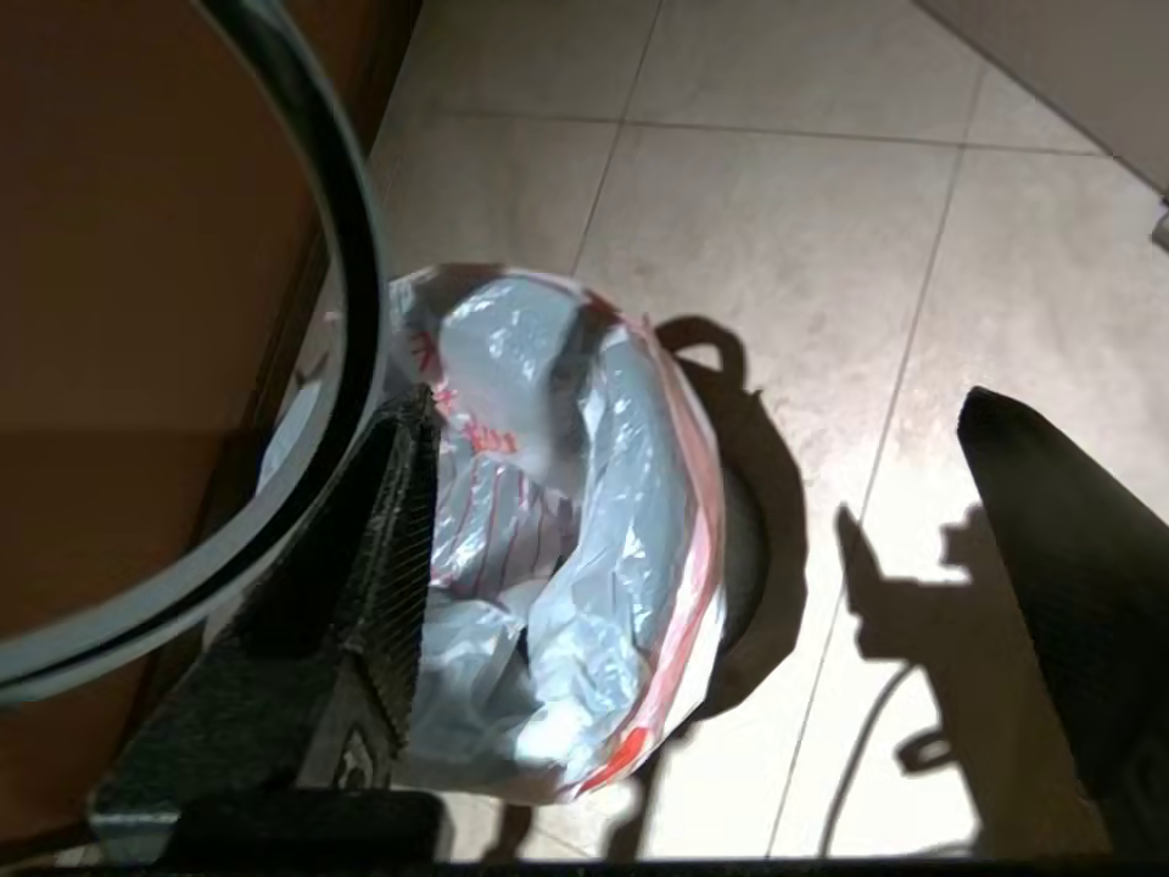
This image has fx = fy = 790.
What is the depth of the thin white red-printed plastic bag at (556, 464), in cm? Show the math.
Physical size ~ 25.2 cm
Endpoints: (554, 276), (561, 799)
Size in the image = sqrt((561 - 554)**2 + (799 - 276)**2) = 523 px
Depth = focal length * physical size / size in the image = 790 * 25.2 / 523 = 38.1 cm
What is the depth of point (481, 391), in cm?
43.6
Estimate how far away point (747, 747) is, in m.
0.58
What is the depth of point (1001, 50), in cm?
58.7
